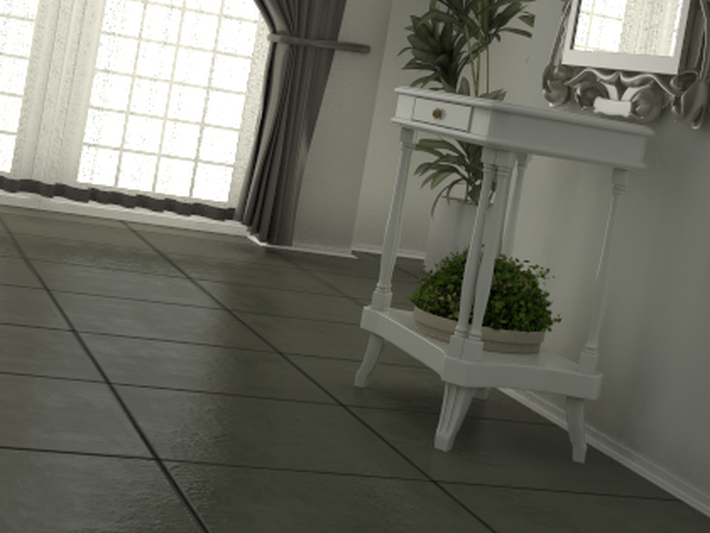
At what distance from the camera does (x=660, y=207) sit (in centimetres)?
363

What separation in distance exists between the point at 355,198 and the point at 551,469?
3.55m

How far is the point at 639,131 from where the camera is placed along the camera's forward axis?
343cm

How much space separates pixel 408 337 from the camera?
372cm

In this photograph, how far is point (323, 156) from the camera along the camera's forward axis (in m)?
6.79

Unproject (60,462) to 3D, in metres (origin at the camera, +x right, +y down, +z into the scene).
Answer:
(-0.55, 0.36, 2.82)

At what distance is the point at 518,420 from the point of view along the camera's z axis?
3916mm

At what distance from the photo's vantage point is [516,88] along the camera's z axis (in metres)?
7.37

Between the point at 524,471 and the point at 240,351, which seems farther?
the point at 240,351

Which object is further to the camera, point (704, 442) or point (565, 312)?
point (565, 312)

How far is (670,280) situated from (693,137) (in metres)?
0.34

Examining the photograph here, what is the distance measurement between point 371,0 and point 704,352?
3.70 metres

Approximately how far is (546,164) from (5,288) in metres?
1.67

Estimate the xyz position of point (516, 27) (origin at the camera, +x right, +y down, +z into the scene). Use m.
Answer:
(0.80, -1.18, 7.31)

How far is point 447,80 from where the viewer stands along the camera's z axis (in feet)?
22.0

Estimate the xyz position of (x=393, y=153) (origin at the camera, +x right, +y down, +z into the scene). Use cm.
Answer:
(18, -55, 721)

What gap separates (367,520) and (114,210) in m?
4.19

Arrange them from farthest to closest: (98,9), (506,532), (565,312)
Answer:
(98,9), (565,312), (506,532)

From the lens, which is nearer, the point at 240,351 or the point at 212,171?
the point at 240,351

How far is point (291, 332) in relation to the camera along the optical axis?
15.2ft

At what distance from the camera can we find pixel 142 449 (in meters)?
3.02

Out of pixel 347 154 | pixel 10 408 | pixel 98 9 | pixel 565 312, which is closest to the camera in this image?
pixel 10 408

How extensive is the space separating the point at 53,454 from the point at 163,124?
12.4ft
